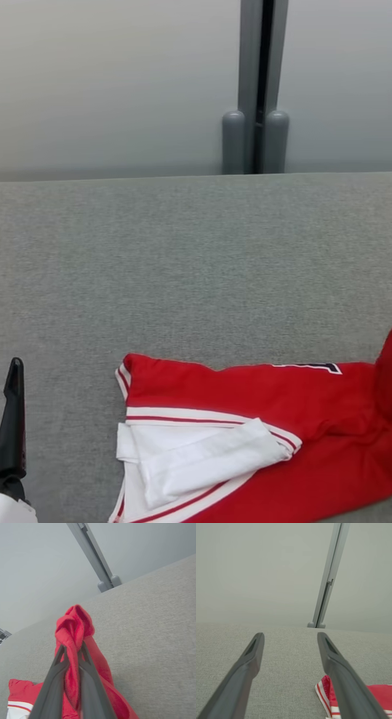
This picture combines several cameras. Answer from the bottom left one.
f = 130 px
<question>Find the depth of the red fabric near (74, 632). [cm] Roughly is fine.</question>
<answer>9 cm.</answer>
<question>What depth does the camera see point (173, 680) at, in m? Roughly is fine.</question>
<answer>0.18 m.</answer>
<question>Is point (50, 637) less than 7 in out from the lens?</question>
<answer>No.</answer>
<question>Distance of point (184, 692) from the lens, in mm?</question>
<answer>173 mm.</answer>
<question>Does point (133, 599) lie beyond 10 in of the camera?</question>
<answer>Yes.</answer>
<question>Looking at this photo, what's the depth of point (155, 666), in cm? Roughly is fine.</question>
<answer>20 cm.</answer>
